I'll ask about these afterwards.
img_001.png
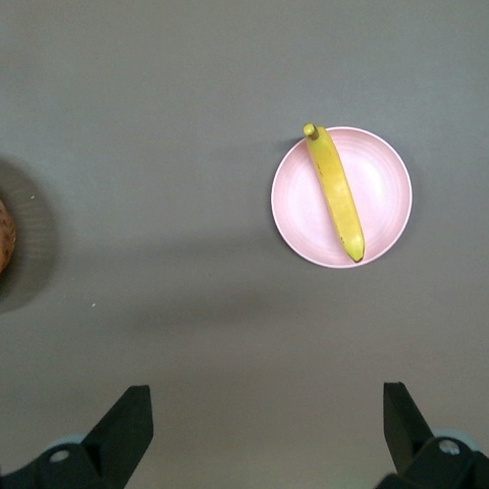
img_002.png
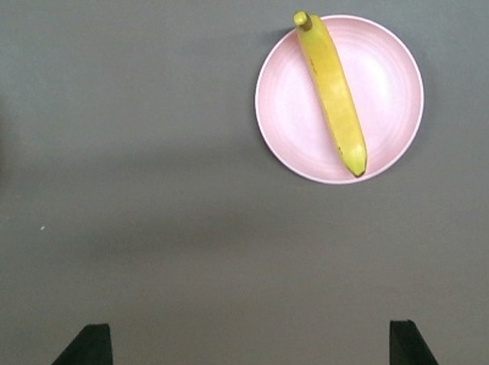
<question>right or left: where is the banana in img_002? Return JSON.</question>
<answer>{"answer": "right"}</answer>
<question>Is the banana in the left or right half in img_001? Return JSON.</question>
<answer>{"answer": "right"}</answer>
